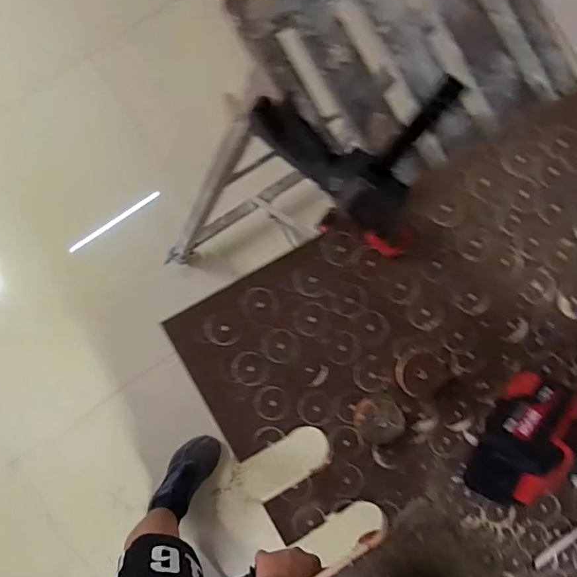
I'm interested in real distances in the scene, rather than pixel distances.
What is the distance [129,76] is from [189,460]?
112.7cm

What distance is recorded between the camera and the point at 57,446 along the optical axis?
1346mm

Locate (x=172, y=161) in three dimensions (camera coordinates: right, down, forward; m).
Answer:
(-0.371, -0.379, 1.694)

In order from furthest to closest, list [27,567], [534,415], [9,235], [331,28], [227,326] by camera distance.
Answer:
[9,235], [27,567], [331,28], [227,326], [534,415]

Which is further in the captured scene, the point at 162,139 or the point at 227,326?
the point at 162,139

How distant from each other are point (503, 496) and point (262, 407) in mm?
245

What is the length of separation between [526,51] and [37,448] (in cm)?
136.1

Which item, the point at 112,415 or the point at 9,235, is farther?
the point at 9,235

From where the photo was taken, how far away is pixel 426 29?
0.657 m

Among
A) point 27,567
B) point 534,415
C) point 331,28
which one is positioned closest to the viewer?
point 534,415

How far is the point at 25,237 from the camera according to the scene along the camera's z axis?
165.6 cm

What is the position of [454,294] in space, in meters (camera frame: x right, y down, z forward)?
(0.175, 0.014, 0.598)

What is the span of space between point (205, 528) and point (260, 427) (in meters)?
1.003

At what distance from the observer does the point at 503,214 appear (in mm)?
620

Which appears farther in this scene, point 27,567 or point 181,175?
point 181,175

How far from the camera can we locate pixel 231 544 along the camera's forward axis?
1.361 meters

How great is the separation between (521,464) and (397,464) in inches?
5.28

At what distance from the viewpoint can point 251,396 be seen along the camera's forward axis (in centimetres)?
54.3

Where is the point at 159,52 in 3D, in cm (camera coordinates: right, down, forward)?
(-38.8, -66.4, 163.5)

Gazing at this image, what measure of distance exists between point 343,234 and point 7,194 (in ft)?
4.755

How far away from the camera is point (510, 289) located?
0.613m

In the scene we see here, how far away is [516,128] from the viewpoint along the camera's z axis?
2.122 feet

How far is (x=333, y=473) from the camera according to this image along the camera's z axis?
0.542 m
